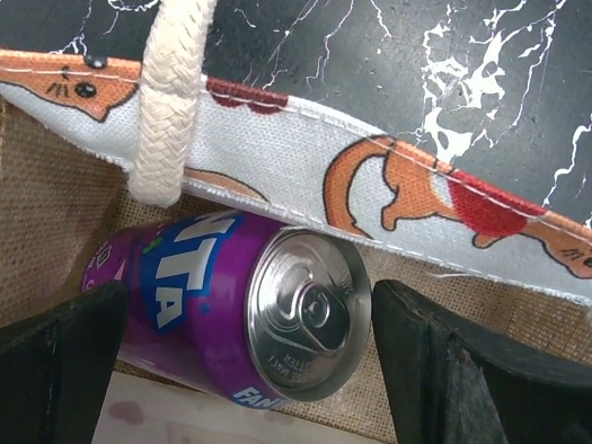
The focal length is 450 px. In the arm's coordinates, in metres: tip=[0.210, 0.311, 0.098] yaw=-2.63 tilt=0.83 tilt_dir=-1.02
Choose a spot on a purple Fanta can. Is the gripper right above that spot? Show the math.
Purple Fanta can: pixel (252, 304)
Where the gripper would land: (249, 288)
Error right in the image ≈ 0.003 m
Error up in the image ≈ 0.001 m
Image right, in the arm's axes = (cos(yaw), sin(yaw)) = (cos(-2.63), sin(-2.63)) = (-0.872, -0.490)
Image up, in the arm's axes = (-sin(yaw), cos(yaw)) = (0.490, -0.872)
Move = error right * image right + error up * image up = 0.003 * (-0.872, -0.490) + 0.001 * (0.490, -0.872) = (-0.002, -0.002) m
New position = tip + move = (0.210, 0.311) + (-0.002, -0.002) = (0.208, 0.309) m
Length of the move = sqrt((-0.002)^2 + (-0.002)^2) = 0.003 m
Lined up (within 0.02 m)? 0.003 < 0.02, so yes
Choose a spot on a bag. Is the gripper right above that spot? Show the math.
Bag: pixel (529, 276)
Where the gripper would land: (249, 288)
Error right in the image ≈ 0.070 m
Error up in the image ≈ 0.010 m
Image right, in the arm's axes = (cos(yaw), sin(yaw)) = (cos(-2.63), sin(-2.63)) = (-0.872, -0.490)
Image up, in the arm's axes = (-sin(yaw), cos(yaw)) = (0.490, -0.872)
Move = error right * image right + error up * image up = 0.070 * (-0.872, -0.490) + 0.010 * (0.490, -0.872) = (-0.056, -0.043) m
New position = tip + move = (0.210, 0.311) + (-0.056, -0.043) = (0.154, 0.268) m
Length of the move = sqrt((-0.056)^2 + (-0.043)^2) = 0.071 m
Lined up (within 0.02 m)? 0.071 >= 0.02, so no
